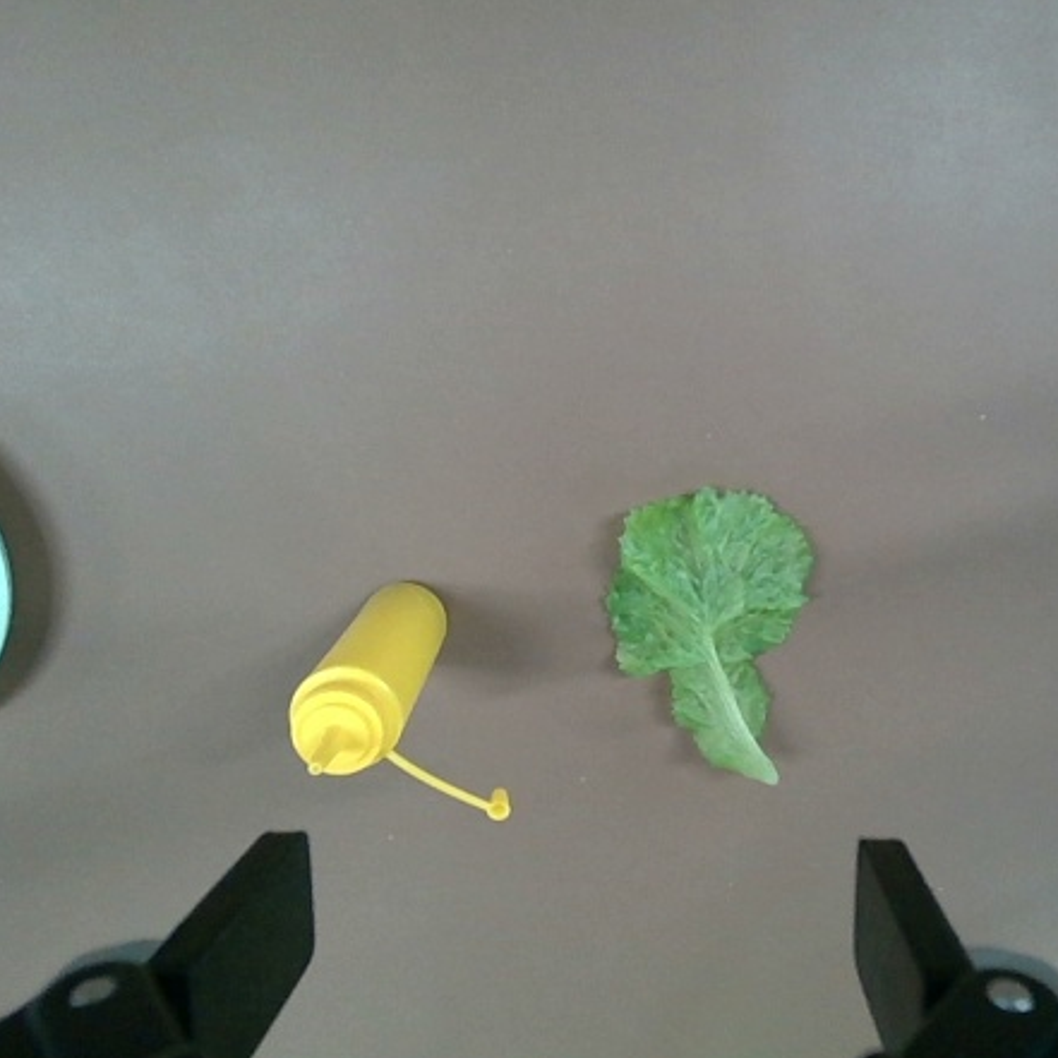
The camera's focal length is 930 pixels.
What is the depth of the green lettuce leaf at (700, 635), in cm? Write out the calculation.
Real size ~ 13.6 cm
Edges: (685, 725), (724, 493)
Size in pixels = sqrt((724 - 685)**2 + (725 - 493)**2) = 235 px
Depth = focal length * real size / size in pixels = 930 * 13.6 / 235 = 53.8 cm
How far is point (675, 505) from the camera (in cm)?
52.0
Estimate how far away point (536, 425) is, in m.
0.509
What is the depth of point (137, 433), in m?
0.495
